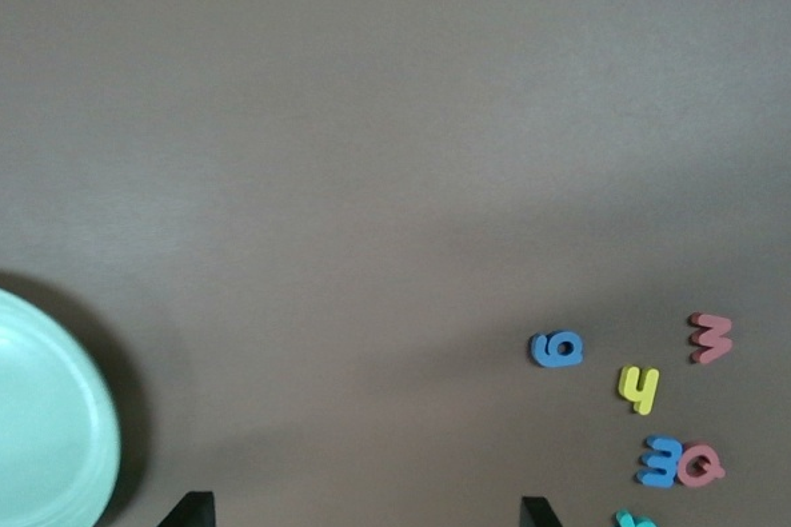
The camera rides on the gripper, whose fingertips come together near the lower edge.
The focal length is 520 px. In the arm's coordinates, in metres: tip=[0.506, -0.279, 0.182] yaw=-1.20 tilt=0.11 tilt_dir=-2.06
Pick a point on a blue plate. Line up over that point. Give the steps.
Blue plate: at (43, 414)
Going straight down, the gripper lands at: (366, 372)
Error right in the picture ≈ -0.210 m
Error up in the picture ≈ -0.019 m
Picture right, in the arm's axes = (cos(yaw), sin(yaw)) = (cos(-1.20), sin(-1.20)) = (0.362, -0.932)
Picture up, in the arm's axes = (-sin(yaw), cos(yaw)) = (0.932, 0.362)
Move = error right · picture right + error up · picture up = -0.210 · (0.362, -0.932) + (-0.019) · (0.932, 0.362) = (-0.094, 0.189) m
Goal = tip + move = (0.506, -0.279) + (-0.094, 0.189) = (0.412, -0.090) m
Distance to move = √((-0.094)² + 0.189²) = 0.211 m
Lined up before moving (within 0.02 m)? 0.211 ≥ 0.02, so no
